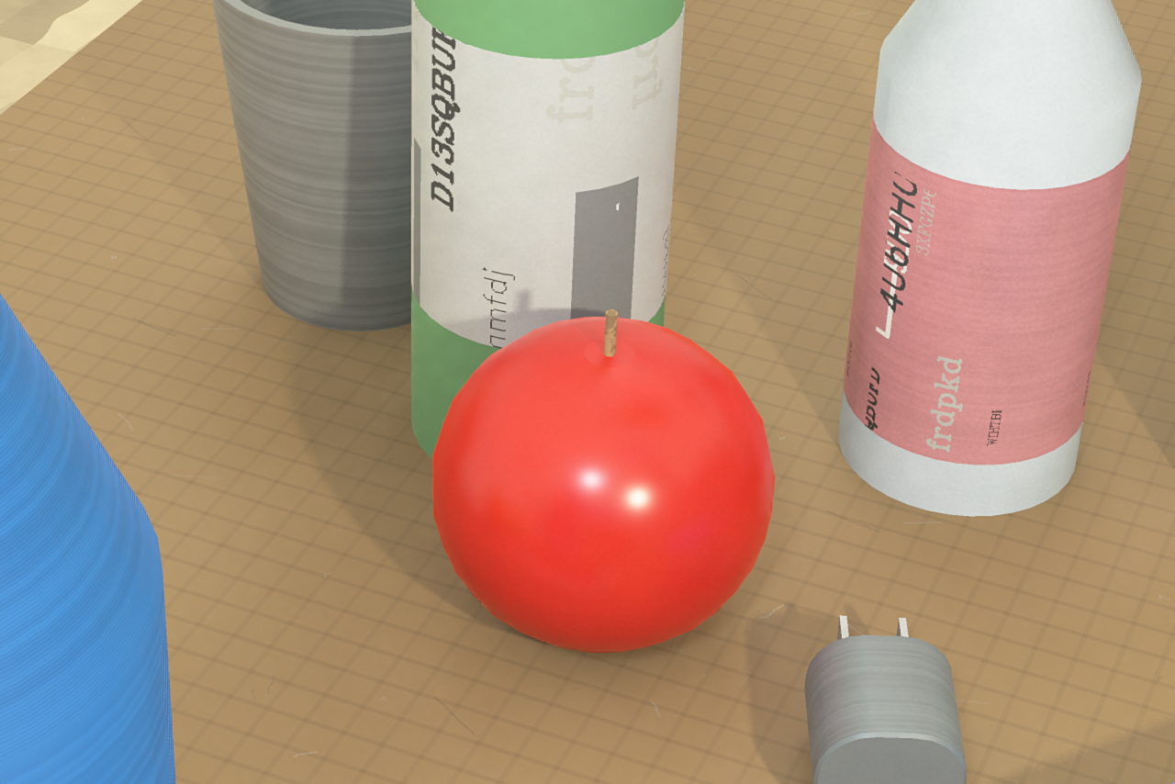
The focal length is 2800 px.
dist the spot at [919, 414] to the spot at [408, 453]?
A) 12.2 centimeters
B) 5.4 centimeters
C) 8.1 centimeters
A
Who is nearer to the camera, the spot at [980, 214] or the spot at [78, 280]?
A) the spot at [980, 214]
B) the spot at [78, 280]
A
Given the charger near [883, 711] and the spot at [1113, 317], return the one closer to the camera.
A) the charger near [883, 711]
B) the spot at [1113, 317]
A
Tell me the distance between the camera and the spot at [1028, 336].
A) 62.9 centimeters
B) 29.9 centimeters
A
